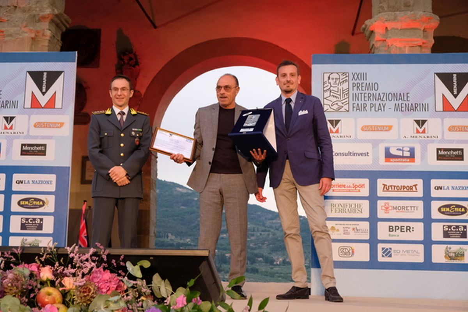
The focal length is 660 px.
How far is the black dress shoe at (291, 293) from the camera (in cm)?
500.6
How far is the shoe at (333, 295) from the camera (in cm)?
490.4
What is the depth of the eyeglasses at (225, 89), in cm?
517.1
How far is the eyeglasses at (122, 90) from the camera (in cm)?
534.1
